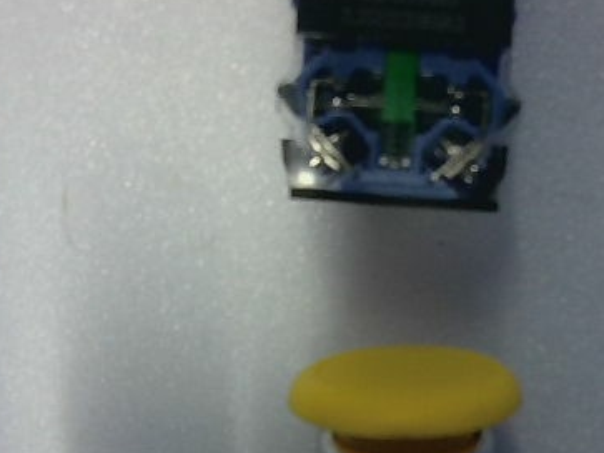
Q: What's the distance to the point at <571, 372> from the camera position (inches)?
A: It's 5.8 inches away.
Q: What's the distance to the point at <413, 190> from the camera position (inches)?
A: It's 4.7 inches away.
Q: What's the distance to the point at <247, 44> from the camera position (inches)?
A: It's 5.9 inches away.
Q: What's the distance to the point at <408, 95> from the camera position (inches)?
A: It's 4.6 inches away.
